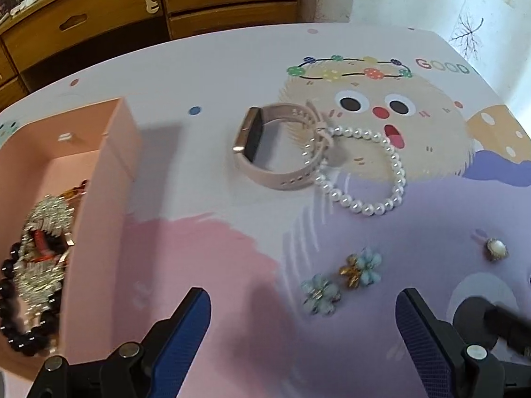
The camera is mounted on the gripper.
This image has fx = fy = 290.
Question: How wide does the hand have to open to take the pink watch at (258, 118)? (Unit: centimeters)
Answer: 5.5 centimeters

